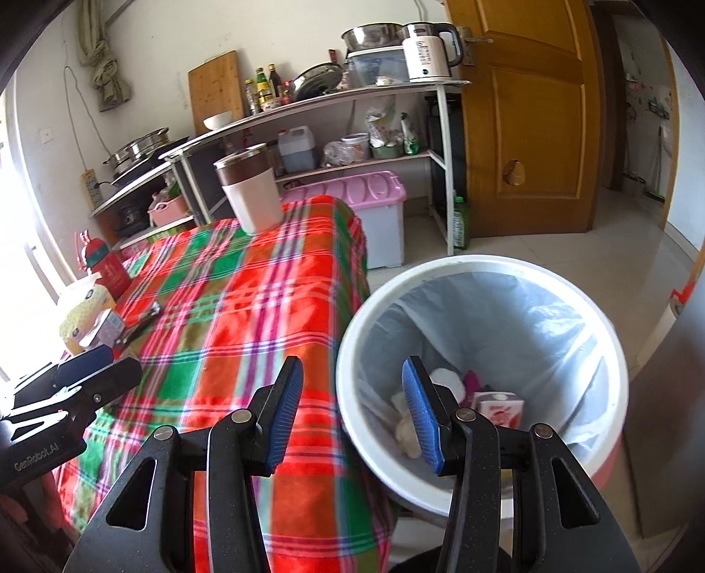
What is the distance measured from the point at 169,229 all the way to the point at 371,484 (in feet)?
4.29

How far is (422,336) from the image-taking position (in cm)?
28.8

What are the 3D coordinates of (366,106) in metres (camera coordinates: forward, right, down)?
(1.079, 0.078, -0.924)

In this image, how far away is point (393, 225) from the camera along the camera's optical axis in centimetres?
96.3

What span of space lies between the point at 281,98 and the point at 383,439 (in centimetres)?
131.6

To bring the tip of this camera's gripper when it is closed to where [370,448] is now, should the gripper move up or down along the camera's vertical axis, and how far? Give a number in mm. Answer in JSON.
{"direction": "down", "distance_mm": 54}

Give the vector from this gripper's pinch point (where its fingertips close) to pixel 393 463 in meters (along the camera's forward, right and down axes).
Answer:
(0.005, 0.024, 0.060)

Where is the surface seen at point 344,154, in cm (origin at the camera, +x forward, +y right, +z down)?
(107.3, -2.6, -62.4)

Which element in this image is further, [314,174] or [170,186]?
[314,174]

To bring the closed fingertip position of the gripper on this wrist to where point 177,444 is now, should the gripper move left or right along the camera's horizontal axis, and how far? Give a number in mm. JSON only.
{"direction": "left", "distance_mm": 54}

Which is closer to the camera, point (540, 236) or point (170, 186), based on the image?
point (170, 186)

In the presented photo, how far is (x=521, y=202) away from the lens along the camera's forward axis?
1.02 meters

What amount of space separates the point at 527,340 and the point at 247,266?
35.3 cm

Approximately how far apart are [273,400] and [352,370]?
0.11 m

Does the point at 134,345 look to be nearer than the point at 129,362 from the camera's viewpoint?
No

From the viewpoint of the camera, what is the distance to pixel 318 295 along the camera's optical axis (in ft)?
0.88

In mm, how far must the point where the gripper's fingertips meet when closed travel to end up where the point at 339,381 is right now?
64

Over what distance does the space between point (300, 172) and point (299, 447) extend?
123.3 cm

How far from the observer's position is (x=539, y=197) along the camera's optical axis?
0.99 metres

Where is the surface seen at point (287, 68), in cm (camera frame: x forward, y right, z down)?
(94.1, -30.1, -110.1)

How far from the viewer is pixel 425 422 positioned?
81 mm

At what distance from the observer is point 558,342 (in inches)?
8.38

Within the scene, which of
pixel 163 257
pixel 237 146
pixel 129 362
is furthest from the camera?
pixel 237 146

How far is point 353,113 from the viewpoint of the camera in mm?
1108

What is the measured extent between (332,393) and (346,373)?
1.9cm

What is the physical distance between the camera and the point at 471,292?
0.890 ft

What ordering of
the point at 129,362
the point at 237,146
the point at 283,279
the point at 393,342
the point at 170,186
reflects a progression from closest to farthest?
1. the point at 129,362
2. the point at 393,342
3. the point at 283,279
4. the point at 170,186
5. the point at 237,146
